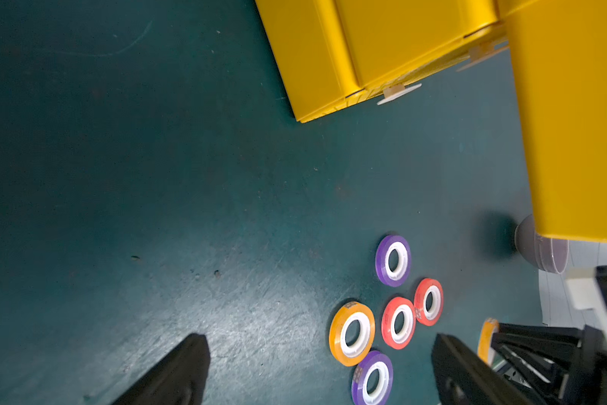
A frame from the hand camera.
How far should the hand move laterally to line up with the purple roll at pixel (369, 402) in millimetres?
47 mm to the right.
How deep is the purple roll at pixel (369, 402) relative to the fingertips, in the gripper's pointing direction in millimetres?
83 mm.
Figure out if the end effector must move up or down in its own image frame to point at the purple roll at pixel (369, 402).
Down.
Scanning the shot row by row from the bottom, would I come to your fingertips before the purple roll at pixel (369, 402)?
No.
